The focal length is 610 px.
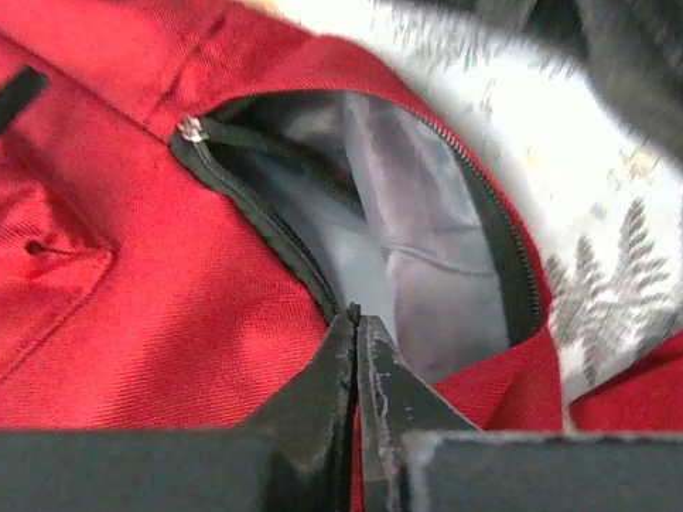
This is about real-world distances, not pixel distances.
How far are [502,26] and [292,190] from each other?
0.294 feet

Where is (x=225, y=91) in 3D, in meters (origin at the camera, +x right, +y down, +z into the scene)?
(-0.039, -0.055, 0.207)

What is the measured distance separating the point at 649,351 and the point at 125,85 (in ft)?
0.646

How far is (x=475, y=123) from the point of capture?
223mm

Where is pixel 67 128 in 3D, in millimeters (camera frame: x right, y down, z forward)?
(-99, -46, 223)

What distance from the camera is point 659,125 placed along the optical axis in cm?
16.9

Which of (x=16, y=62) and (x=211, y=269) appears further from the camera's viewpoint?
(x=16, y=62)

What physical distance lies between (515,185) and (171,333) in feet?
0.410

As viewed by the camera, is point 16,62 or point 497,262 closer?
point 497,262

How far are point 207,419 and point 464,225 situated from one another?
100 millimetres

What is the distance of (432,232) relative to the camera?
0.195m

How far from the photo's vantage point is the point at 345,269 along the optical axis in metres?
0.204

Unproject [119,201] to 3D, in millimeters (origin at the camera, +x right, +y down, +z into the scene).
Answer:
(-77, -19, 216)

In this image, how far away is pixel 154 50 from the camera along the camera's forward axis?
0.707ft

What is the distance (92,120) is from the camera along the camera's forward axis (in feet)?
0.731

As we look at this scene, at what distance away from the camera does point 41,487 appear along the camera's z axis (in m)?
0.033

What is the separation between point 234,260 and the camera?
0.197 metres

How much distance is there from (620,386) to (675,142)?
0.074 metres

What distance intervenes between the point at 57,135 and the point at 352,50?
0.110 metres

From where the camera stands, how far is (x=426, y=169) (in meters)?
0.199
